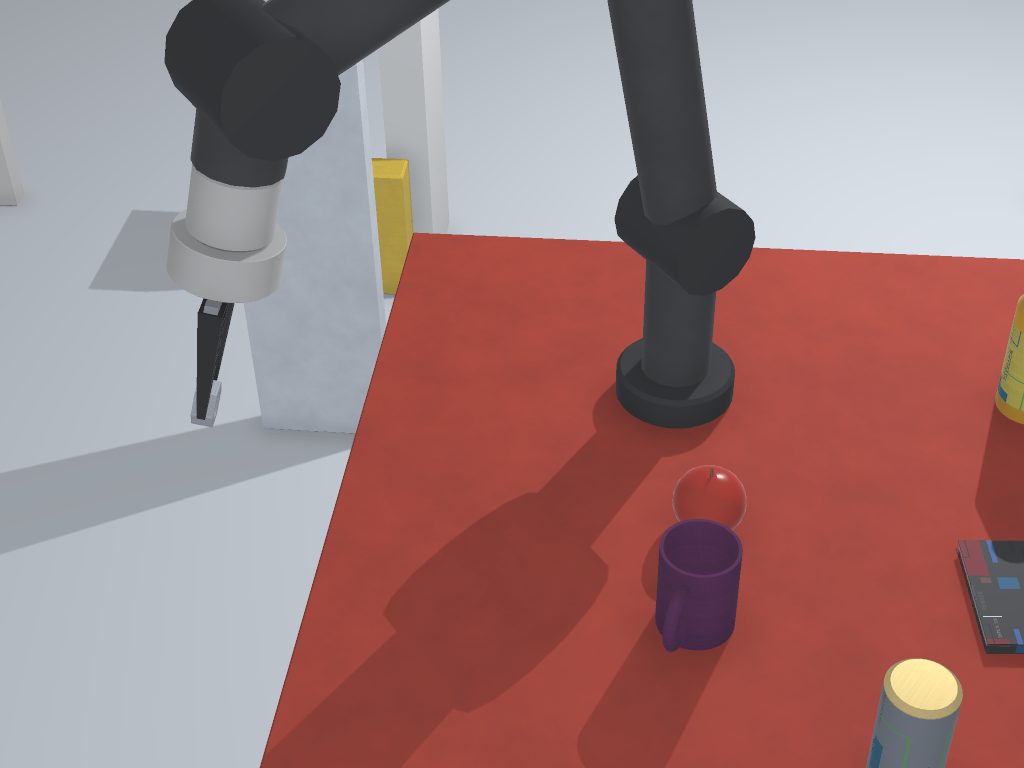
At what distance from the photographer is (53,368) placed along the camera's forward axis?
8.432 ft

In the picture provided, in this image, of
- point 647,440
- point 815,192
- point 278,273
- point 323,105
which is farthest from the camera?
point 815,192

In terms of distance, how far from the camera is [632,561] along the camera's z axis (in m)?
1.33

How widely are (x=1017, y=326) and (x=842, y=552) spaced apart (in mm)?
283

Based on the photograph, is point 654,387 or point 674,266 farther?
point 654,387

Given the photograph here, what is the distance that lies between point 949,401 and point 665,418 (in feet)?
0.93

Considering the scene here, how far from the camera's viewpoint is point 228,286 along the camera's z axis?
3.570 feet

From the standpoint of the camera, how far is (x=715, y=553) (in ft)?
4.13

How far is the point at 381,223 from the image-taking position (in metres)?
2.62

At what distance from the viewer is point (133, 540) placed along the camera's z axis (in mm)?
2245

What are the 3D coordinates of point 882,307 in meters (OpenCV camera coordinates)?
(0.391, -0.081, 1.612)

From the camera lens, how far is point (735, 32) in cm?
350.5

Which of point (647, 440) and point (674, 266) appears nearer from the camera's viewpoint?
point (674, 266)

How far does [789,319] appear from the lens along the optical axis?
159.9 centimetres

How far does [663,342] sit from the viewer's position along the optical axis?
56.32 inches

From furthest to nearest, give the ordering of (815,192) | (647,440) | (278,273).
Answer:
(815,192), (647,440), (278,273)

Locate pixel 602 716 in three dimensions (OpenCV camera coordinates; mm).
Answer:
(71, 261, 1197)

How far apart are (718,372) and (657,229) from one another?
0.19m

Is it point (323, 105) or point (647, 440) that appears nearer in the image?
point (323, 105)

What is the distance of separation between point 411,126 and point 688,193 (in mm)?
1320

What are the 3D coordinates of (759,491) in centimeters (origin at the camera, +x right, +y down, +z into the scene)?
(22.6, 9.8, 139.4)

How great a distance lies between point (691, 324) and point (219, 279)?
49.9 cm

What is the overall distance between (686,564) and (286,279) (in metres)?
1.12
